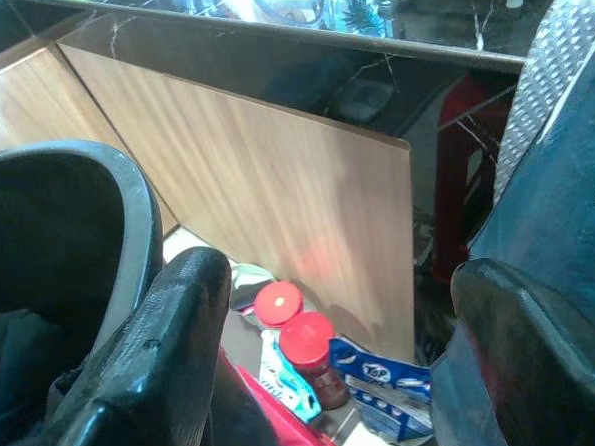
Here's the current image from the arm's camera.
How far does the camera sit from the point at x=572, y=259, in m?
It's about 0.210 metres away.

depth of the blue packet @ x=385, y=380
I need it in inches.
Approximately 28.3 inches.

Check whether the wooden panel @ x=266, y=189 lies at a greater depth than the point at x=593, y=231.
Yep.

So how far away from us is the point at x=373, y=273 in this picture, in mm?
That's 646 millimetres.

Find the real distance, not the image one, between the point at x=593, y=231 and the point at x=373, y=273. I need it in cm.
Close to 46.0 centimetres.

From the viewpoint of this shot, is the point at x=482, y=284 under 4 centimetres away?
Nope.

